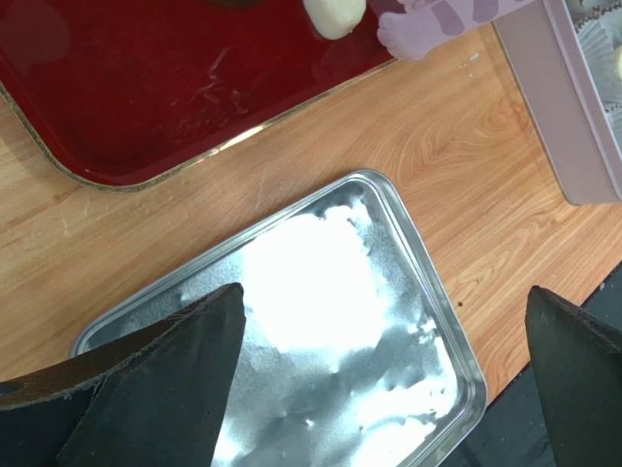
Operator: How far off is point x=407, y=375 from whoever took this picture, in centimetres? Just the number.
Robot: 30
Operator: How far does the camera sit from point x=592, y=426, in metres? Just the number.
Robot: 0.09
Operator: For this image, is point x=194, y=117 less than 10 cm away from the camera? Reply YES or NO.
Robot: NO
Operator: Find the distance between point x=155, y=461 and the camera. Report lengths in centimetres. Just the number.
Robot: 10
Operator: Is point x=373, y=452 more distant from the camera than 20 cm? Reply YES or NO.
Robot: YES
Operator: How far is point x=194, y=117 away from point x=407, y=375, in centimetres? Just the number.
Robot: 19
